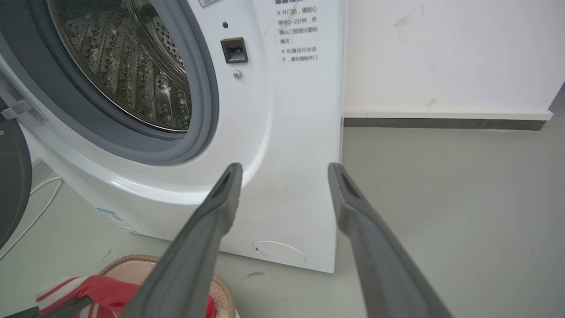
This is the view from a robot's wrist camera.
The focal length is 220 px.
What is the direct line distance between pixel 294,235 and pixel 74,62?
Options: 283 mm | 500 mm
500 mm
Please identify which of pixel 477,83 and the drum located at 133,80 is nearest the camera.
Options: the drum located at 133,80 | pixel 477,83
the drum located at 133,80
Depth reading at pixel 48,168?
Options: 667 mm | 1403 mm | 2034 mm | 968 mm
968 mm
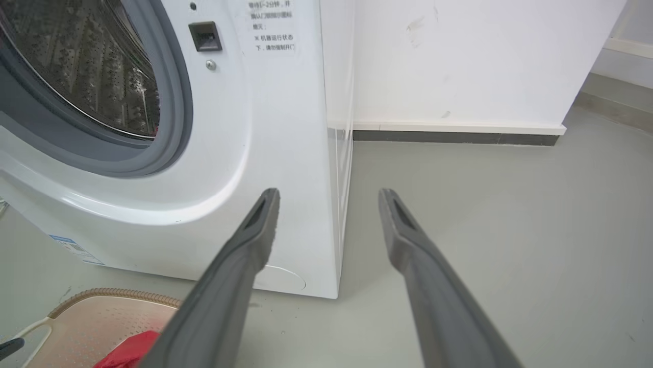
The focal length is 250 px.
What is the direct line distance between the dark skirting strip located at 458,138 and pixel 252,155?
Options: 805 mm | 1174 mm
805 mm
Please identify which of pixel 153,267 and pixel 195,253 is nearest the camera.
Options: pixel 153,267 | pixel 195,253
pixel 195,253
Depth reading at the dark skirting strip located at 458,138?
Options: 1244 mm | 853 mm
853 mm
